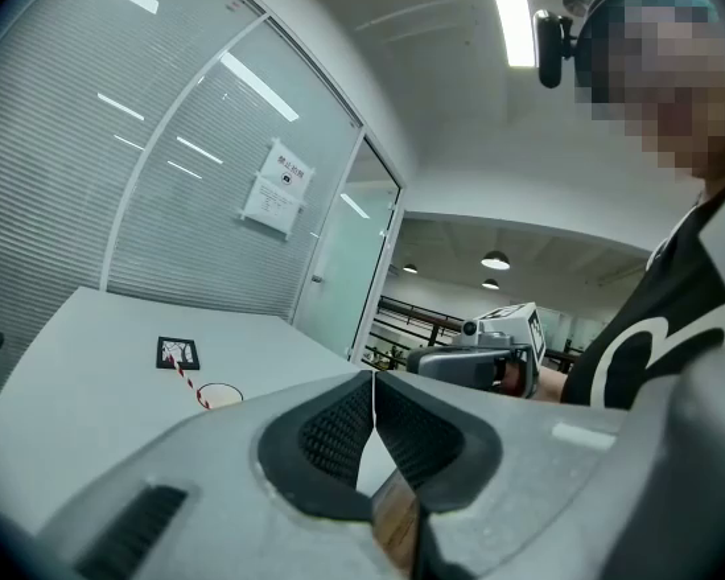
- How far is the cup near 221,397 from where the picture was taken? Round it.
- 11 in
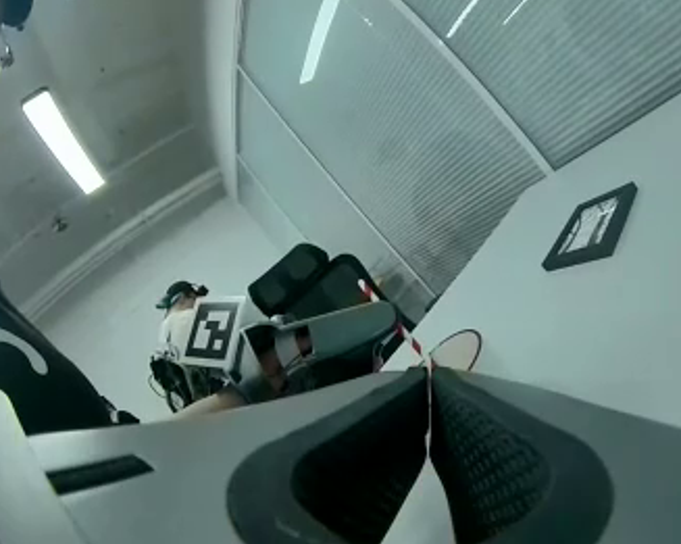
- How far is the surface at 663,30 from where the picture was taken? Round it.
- 12 in
